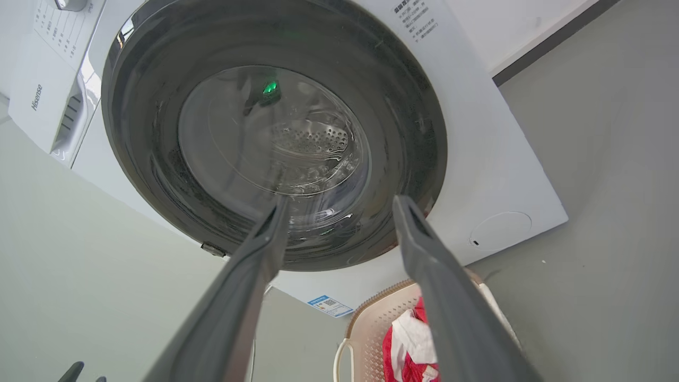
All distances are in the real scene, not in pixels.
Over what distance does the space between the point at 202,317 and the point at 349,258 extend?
1.527 ft

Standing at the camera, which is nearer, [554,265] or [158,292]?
[554,265]

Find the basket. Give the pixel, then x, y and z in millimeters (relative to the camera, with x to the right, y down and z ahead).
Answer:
(374, 324), at (80, 293, 562)

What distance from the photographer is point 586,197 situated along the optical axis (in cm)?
49.6

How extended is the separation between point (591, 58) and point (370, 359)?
93.9cm

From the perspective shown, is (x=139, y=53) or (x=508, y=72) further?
(x=508, y=72)

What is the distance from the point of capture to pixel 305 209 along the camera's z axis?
0.527 m

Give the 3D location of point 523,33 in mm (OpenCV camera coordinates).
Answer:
(579, -479, 793)

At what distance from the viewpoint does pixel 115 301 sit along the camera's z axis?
3.914 feet

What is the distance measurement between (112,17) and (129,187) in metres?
0.280

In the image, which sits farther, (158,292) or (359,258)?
(158,292)

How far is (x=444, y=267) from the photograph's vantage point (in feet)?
0.257

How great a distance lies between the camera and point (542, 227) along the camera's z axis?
48.8 centimetres

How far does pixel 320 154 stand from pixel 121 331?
4.733 ft

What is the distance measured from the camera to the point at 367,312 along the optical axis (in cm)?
55.5

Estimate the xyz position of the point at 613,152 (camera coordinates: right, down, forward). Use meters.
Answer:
(0.555, -0.071, 0.504)

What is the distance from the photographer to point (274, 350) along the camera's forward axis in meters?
0.939

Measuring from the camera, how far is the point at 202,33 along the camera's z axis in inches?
11.40
